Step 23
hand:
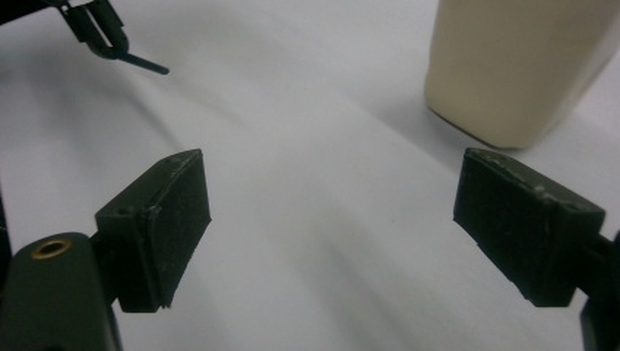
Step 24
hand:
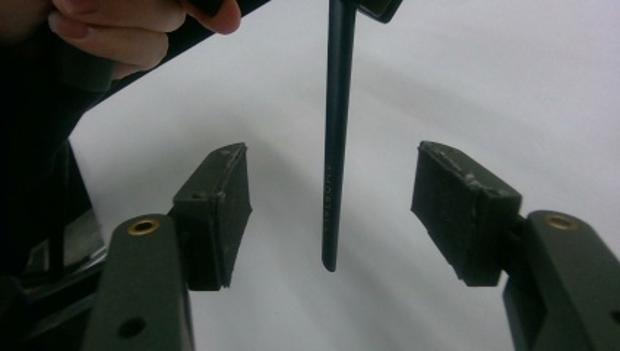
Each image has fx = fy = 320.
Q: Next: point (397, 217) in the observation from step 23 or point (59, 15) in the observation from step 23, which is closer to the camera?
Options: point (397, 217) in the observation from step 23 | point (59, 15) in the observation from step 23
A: point (397, 217) in the observation from step 23
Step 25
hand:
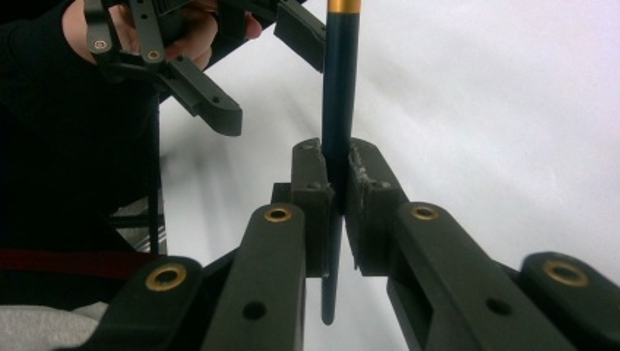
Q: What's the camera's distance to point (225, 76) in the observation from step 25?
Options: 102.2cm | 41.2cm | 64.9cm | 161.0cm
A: 41.2cm
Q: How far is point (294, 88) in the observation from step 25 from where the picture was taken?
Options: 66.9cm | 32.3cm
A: 32.3cm
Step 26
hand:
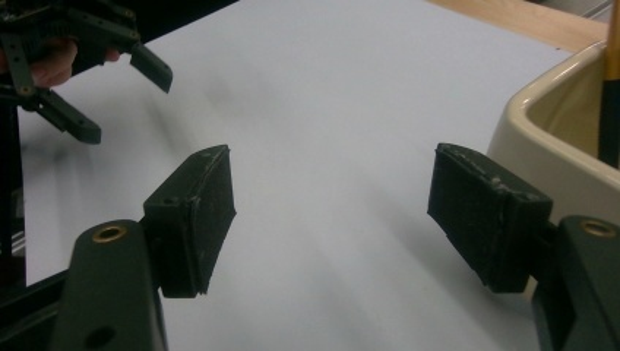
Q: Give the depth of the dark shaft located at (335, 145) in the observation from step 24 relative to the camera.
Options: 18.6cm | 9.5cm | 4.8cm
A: 9.5cm
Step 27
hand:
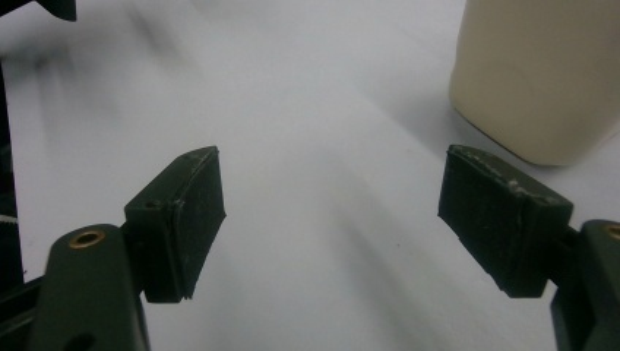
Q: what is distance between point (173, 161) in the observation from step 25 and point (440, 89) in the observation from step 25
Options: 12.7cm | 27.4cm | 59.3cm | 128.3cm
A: 27.4cm
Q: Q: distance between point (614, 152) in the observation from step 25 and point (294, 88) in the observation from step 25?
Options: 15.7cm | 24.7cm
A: 24.7cm
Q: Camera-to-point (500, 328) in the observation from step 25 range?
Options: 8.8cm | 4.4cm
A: 4.4cm
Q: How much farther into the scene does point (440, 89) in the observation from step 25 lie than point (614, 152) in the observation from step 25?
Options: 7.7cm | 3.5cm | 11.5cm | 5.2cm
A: 7.7cm
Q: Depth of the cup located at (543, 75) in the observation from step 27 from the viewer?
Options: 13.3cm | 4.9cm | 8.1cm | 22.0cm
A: 13.3cm
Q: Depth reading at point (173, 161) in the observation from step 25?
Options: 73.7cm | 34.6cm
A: 34.6cm
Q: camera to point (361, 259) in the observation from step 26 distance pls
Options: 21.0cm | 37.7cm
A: 21.0cm
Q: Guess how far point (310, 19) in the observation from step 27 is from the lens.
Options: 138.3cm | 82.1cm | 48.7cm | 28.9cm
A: 28.9cm
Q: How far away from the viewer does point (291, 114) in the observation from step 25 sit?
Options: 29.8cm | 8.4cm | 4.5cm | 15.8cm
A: 29.8cm
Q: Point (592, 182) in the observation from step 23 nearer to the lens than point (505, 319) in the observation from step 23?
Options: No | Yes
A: No
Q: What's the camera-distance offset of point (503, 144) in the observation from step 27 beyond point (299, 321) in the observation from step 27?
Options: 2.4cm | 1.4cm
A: 2.4cm
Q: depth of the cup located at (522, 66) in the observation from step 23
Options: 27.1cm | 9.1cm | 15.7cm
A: 15.7cm
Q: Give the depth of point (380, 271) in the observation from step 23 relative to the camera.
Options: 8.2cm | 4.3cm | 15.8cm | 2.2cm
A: 15.8cm
